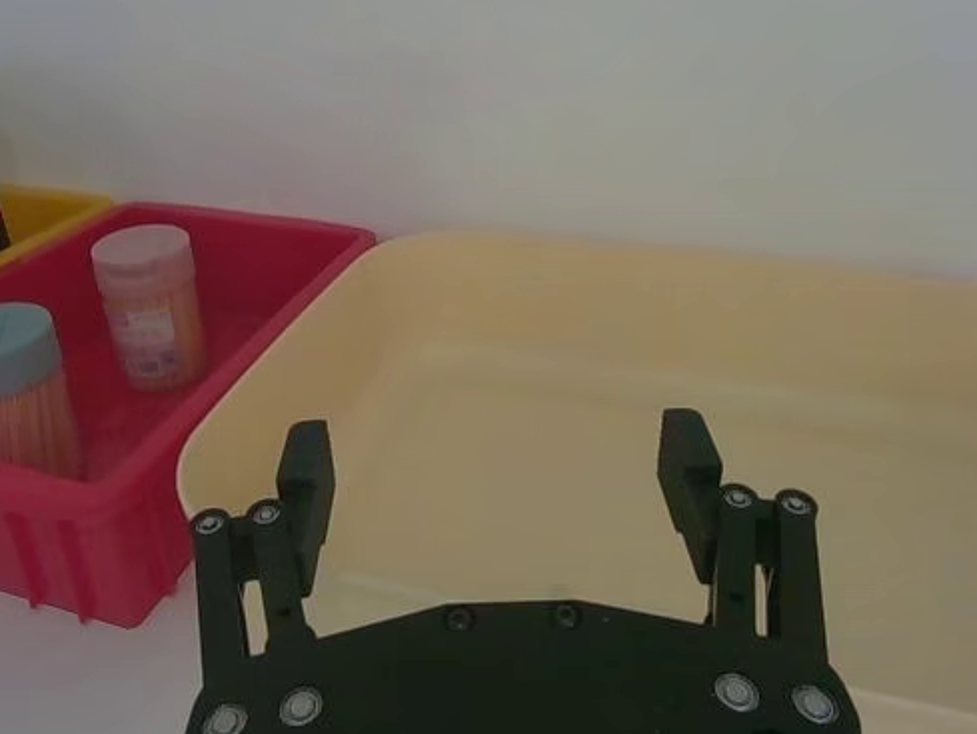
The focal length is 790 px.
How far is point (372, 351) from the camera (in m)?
0.42
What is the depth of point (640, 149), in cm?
40.7
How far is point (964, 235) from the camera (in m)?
0.38
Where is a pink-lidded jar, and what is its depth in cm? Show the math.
Position in the image: (144, 265)
Edge pixels: (136, 226), (168, 389)
Apparent span = √((168 − 136)² + (389 − 226)²) = 166 px
Real span ≈ 8.9 cm
Distance from the camera = focal length × real span / apparent span = 790 × 8.9 / 166 = 42.4 cm
